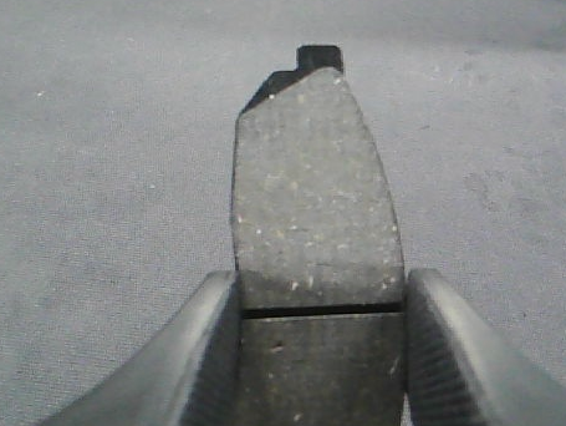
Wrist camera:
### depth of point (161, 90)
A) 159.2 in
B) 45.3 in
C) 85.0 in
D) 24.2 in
D

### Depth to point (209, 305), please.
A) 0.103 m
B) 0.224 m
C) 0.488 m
A

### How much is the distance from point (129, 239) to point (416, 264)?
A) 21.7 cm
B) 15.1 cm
A

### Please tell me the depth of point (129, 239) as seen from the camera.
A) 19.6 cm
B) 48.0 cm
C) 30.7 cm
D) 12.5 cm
B

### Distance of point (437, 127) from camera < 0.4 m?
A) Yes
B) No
B

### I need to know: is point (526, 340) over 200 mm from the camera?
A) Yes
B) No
A

